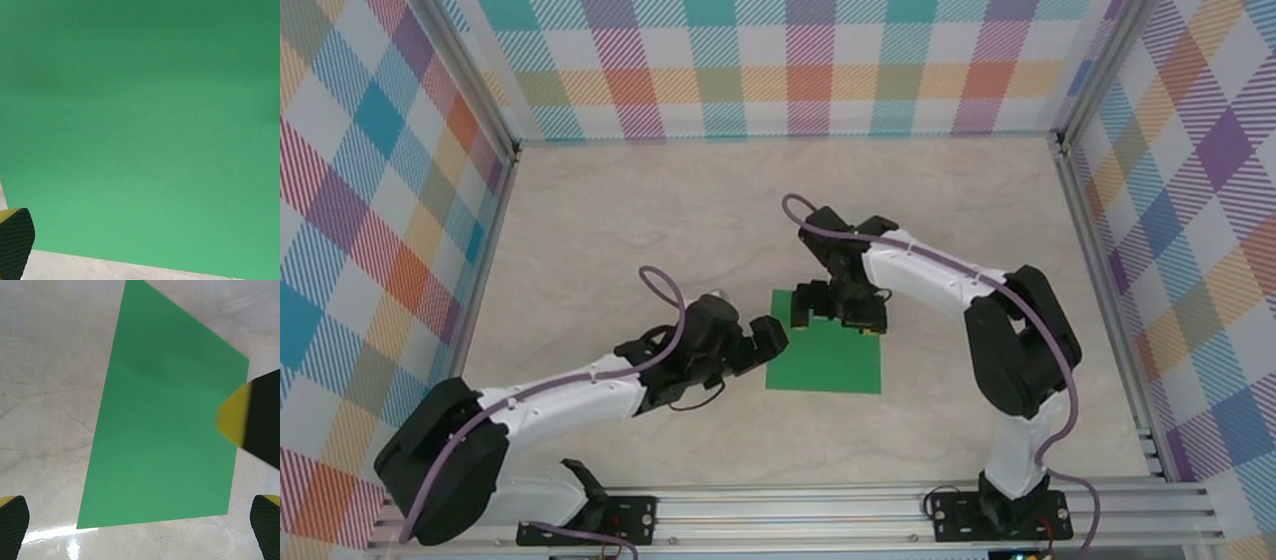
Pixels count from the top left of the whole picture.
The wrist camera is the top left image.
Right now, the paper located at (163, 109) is 54 millimeters from the gripper tips.
